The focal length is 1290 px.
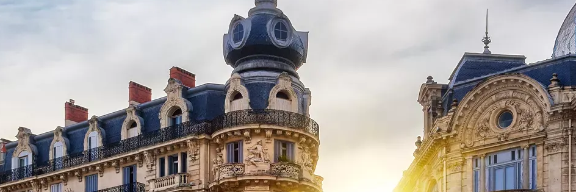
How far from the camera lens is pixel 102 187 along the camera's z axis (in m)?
59.9

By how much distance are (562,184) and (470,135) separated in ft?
14.6

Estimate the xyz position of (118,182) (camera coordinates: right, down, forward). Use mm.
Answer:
(-7730, 3941, 59166)

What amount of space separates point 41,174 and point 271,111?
13.9 meters

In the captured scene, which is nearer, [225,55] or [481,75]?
[481,75]

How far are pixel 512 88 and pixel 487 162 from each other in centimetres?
285

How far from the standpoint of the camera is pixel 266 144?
55.1m

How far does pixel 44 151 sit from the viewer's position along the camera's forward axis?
212ft

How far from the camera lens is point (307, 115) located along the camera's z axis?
5734 centimetres

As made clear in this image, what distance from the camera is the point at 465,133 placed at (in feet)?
154

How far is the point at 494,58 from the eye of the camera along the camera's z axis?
50969 mm

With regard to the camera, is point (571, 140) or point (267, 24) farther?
point (267, 24)

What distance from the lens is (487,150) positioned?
1811 inches

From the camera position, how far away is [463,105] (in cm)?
4665

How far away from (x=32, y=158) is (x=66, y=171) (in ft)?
12.5

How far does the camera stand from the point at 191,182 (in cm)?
5586

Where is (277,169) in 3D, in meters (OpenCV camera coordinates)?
(-0.42, 3.09, 54.70)

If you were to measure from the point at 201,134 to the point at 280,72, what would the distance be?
500 centimetres

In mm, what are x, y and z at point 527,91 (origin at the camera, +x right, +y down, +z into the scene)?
(8398, -169, 45077)

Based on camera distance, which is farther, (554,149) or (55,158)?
(55,158)

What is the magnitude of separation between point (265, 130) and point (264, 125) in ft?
0.88
